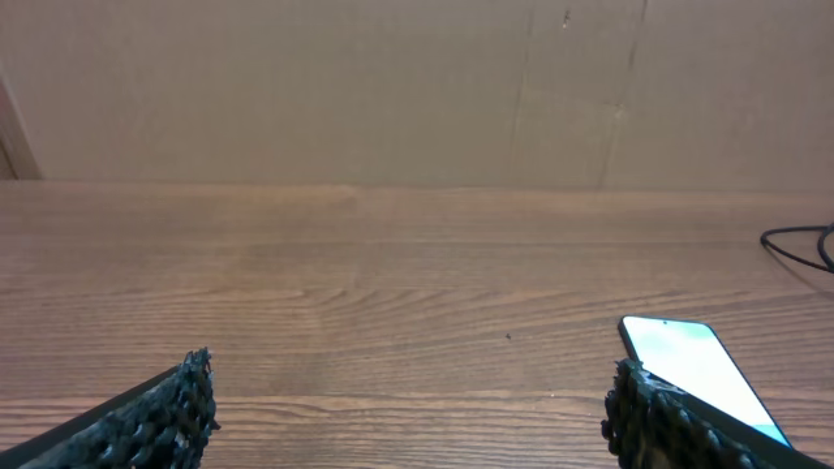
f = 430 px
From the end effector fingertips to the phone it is 32.0 cm.
